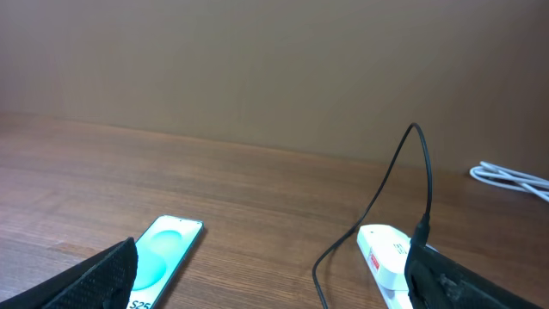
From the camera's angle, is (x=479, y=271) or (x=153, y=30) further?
(x=153, y=30)

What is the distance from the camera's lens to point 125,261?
87mm

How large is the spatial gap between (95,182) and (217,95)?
295mm

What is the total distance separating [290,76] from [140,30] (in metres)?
0.337

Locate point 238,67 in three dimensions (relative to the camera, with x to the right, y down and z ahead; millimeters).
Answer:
(-75, -183, 587)

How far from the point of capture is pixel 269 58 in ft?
1.862

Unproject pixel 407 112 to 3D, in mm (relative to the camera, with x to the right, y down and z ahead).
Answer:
(269, -85, 564)

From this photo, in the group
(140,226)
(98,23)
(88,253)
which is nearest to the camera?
(88,253)

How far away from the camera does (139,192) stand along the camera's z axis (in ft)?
1.468

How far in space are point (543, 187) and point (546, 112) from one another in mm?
140

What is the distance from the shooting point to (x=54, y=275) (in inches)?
11.69

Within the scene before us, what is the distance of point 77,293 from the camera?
0.217 feet

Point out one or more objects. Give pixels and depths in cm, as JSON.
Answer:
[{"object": "charger", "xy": [391, 249], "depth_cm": 28.4}, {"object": "phone", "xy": [163, 256], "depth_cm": 31.9}]

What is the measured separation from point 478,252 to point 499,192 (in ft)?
0.724

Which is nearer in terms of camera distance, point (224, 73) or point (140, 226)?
point (140, 226)

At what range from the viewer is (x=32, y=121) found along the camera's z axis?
2.260ft

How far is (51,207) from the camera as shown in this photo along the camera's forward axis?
15.71 inches

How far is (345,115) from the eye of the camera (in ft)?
1.930
